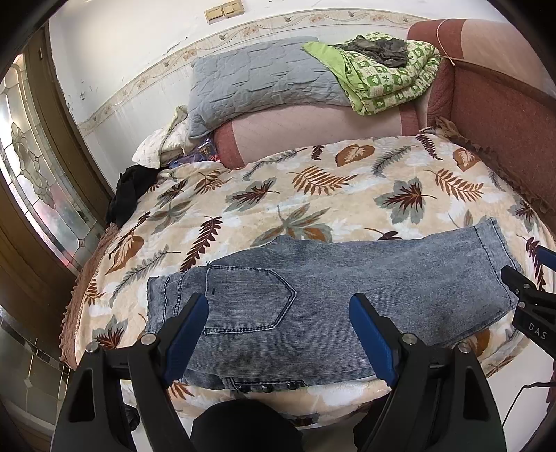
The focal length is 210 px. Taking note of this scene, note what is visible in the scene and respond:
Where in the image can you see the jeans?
(348, 296)

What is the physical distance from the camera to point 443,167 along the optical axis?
43.4 centimetres

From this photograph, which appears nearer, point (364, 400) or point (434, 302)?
point (364, 400)

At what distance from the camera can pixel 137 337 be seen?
1.006 feet

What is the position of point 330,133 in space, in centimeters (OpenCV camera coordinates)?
(18.8, -37.2, 66.8)

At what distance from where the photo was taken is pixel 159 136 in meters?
0.713

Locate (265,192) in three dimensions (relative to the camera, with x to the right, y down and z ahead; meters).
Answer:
(-0.031, -0.120, 0.544)

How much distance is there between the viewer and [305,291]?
0.291 metres

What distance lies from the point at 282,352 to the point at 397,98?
783 millimetres

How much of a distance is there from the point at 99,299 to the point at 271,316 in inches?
19.25

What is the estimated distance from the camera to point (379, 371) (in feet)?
0.227

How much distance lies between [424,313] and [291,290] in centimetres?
18.8

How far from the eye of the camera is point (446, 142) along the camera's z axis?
0.518 metres

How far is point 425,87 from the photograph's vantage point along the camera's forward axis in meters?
0.481

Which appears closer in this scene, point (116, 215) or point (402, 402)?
point (402, 402)

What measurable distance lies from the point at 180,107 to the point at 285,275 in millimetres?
873

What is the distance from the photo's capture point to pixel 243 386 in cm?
22.2

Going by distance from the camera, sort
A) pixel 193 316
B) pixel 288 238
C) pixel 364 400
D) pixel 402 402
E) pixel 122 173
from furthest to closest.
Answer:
pixel 122 173
pixel 288 238
pixel 364 400
pixel 193 316
pixel 402 402
